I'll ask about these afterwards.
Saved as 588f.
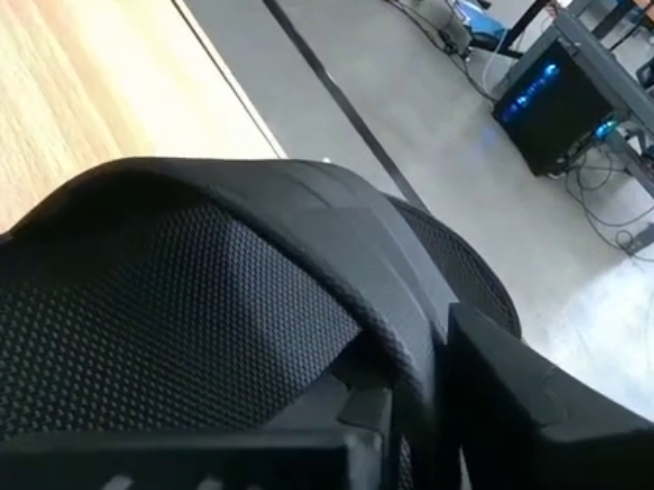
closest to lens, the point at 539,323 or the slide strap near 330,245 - the slide strap near 330,245
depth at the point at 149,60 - 0.222 m
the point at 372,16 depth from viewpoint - 2.640 m
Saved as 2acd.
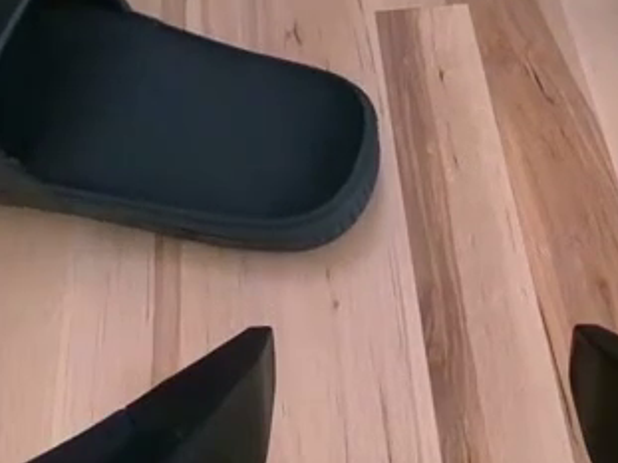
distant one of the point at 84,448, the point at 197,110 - the point at 197,110
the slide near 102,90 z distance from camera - 0.263 m
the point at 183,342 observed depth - 0.239 m
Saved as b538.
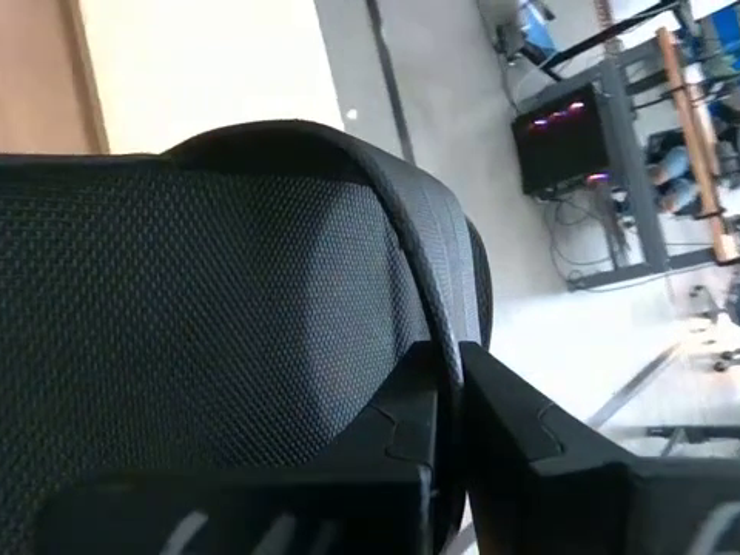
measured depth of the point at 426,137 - 2.239 m
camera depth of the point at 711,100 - 2.677 m
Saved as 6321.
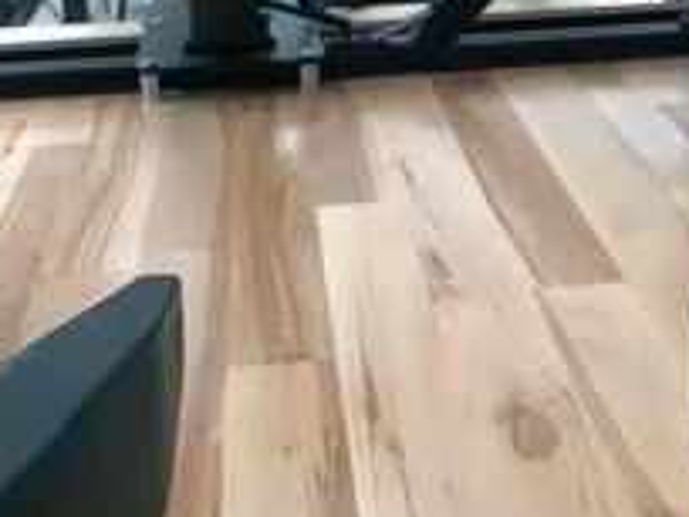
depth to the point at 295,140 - 0.663 m
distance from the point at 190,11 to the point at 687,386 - 0.466 m
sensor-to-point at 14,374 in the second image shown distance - 0.240 m
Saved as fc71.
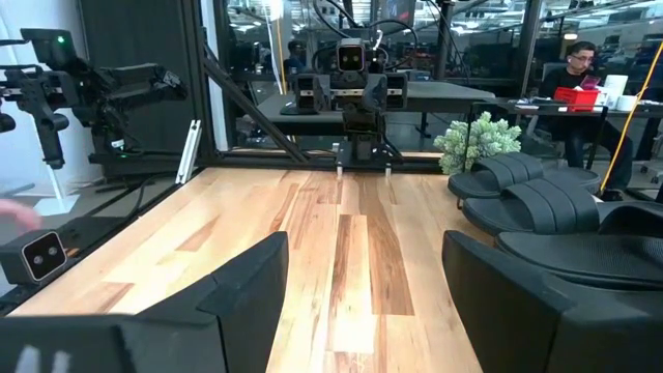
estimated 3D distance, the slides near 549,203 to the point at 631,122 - 2.714 m
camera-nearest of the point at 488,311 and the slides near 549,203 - the point at 488,311
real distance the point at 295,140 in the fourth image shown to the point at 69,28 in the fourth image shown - 0.289 m
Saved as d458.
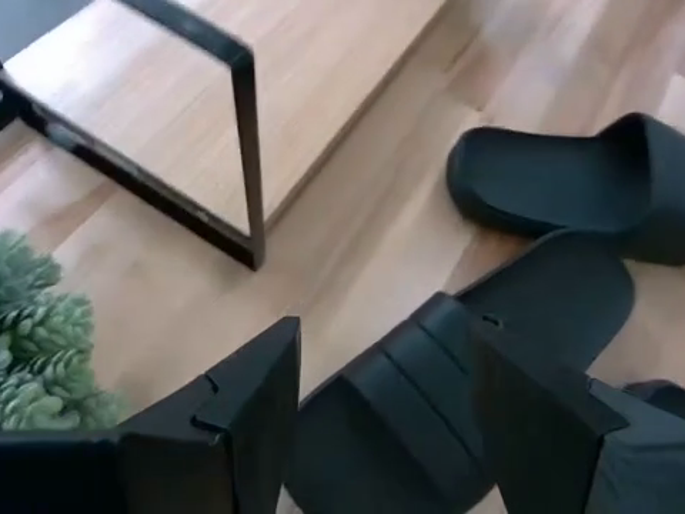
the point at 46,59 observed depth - 0.317 m
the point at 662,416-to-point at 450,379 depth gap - 0.185 m
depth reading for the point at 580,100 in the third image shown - 2.607 m
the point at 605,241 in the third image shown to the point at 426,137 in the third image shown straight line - 1.626 m
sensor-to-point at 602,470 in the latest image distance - 0.055 m
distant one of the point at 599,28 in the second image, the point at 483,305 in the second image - the point at 599,28 in the second image
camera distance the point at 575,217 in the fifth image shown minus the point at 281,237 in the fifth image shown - 0.261 m
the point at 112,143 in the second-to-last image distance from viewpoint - 0.793 m
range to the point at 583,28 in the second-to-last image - 3.176 m
